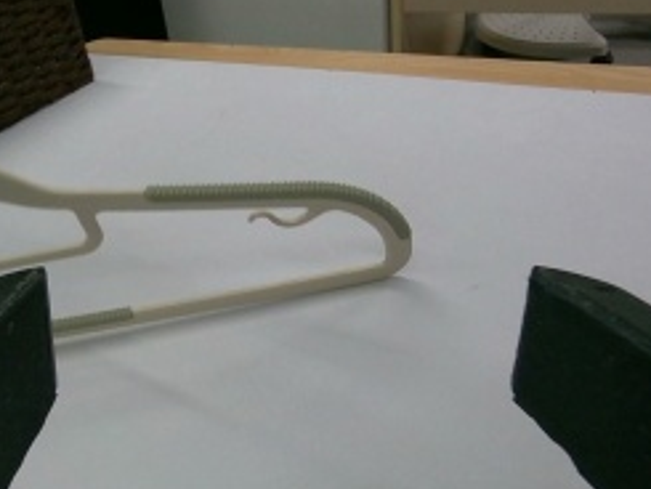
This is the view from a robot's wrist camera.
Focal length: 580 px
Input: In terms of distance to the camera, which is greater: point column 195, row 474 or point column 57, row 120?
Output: point column 57, row 120
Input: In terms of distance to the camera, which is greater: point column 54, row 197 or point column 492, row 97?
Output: point column 492, row 97
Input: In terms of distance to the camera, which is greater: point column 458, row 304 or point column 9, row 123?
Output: point column 9, row 123
